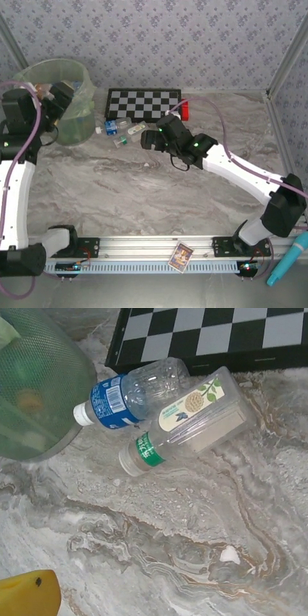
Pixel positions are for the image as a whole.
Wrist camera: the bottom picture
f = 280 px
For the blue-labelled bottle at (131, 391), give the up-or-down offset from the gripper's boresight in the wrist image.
18mm up.

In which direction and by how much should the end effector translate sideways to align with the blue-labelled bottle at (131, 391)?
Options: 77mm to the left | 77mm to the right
77mm to the left

